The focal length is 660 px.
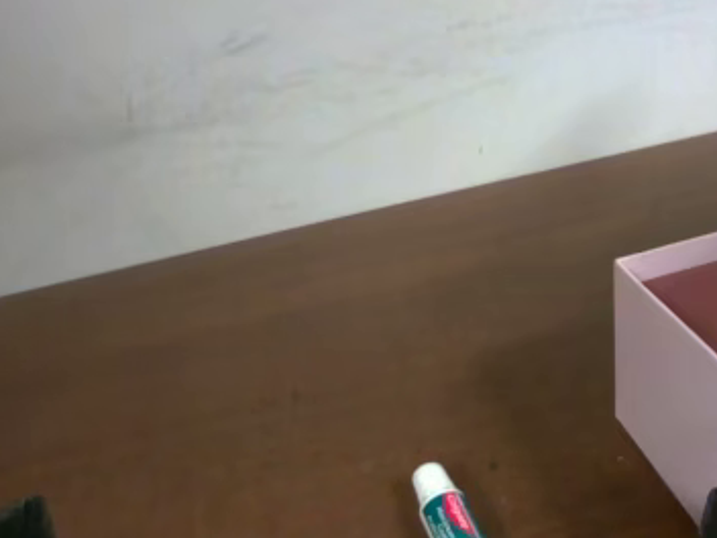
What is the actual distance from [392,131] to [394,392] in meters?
0.278

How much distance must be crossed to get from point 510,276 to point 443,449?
0.174m

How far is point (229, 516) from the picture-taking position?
326 millimetres

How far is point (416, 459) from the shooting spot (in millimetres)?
333

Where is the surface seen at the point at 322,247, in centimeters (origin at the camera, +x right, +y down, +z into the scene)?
(-3.0, -1.8, 57.2)

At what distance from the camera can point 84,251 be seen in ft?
1.997

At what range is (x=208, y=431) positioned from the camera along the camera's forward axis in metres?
0.388

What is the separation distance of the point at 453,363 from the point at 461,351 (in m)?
0.012

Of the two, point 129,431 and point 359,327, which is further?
point 359,327

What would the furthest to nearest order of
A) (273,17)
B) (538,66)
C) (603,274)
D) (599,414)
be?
(538,66), (273,17), (603,274), (599,414)

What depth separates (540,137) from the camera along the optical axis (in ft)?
1.973

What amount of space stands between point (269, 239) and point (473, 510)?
36.4cm

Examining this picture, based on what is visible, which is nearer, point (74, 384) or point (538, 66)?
point (74, 384)

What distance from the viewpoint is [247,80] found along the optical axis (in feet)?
1.814

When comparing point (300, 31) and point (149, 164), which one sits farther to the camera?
point (149, 164)

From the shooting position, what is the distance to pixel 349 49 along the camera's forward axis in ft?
1.803

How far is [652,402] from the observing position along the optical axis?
0.909 ft

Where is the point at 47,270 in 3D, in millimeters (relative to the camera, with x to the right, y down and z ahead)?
(-283, 1, 613)

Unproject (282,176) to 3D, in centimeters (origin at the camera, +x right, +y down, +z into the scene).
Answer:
(-6.7, -8.2, 59.4)

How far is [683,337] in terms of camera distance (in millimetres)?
239

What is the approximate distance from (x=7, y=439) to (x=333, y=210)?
12.64 inches

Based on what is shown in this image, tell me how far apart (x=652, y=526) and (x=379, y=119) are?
1.327 feet

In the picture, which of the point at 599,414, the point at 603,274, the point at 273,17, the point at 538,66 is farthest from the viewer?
the point at 538,66
